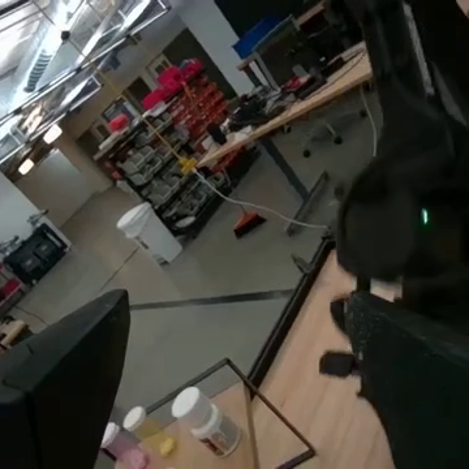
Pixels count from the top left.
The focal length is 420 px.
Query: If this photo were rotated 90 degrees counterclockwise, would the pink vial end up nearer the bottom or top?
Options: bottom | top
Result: bottom
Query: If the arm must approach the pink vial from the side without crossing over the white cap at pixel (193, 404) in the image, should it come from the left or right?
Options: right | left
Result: left
